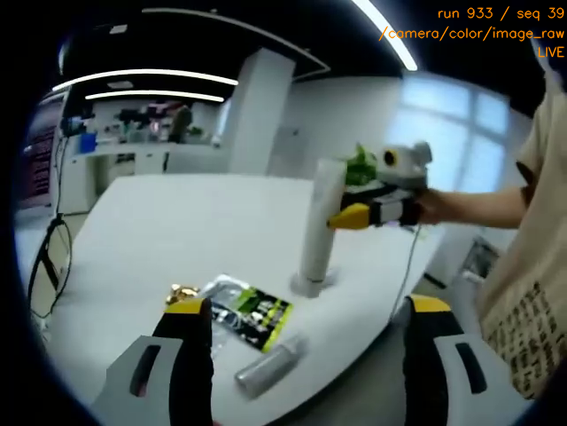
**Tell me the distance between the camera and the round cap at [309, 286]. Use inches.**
9.6 inches

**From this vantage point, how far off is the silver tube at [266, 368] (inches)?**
7.0 inches

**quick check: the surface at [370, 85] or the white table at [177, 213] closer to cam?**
the white table at [177, 213]

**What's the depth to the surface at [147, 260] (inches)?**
11.8 inches

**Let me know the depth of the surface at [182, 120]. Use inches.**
110.2 inches

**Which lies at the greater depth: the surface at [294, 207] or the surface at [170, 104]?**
the surface at [170, 104]

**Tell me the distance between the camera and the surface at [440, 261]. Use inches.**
70.3 inches

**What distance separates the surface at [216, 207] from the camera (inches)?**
25.5 inches

